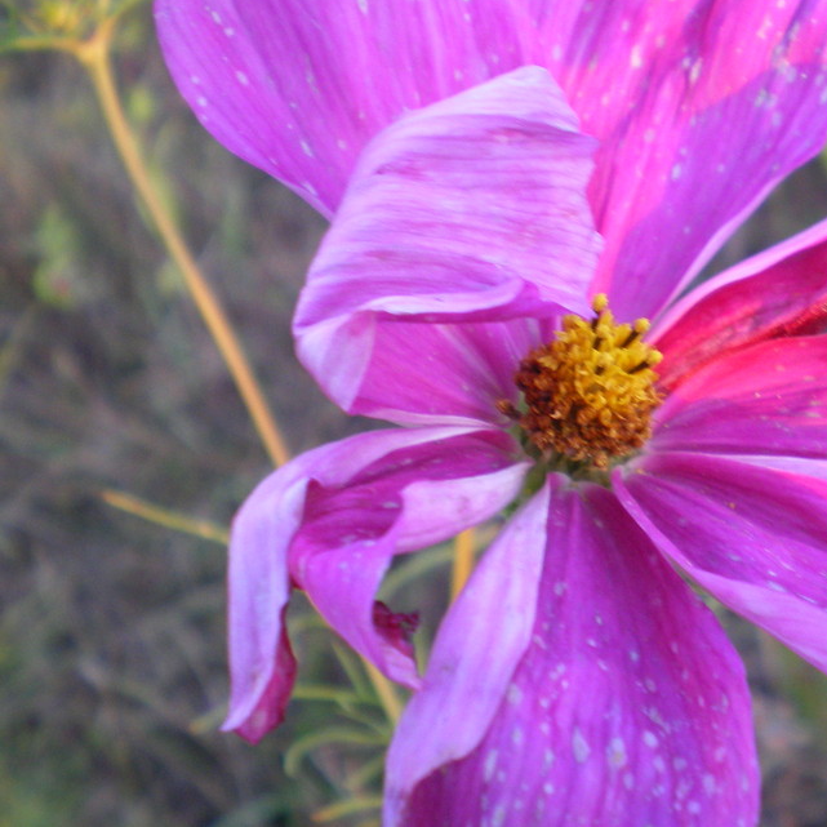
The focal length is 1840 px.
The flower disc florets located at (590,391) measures 0.4 inches across.
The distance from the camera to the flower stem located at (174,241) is 5.5 inches.
